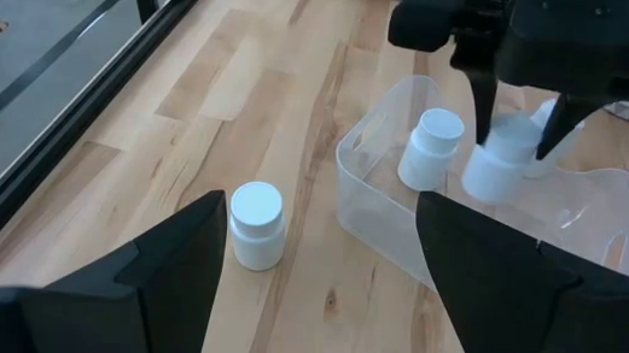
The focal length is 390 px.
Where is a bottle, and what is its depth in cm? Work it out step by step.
Pixel: (434, 140)
Edge pixels: (408, 141), (451, 158)
Apparent size = sqrt((451 - 408)^2 + (158 - 141)^2) = 46 px
Actual size ≈ 3.9 cm
Distance = focal length * actual size / apparent size = 390 * 3.9 / 46 = 33.1 cm
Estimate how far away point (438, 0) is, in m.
0.247
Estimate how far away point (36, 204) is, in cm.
35.4
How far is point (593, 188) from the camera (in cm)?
34.2
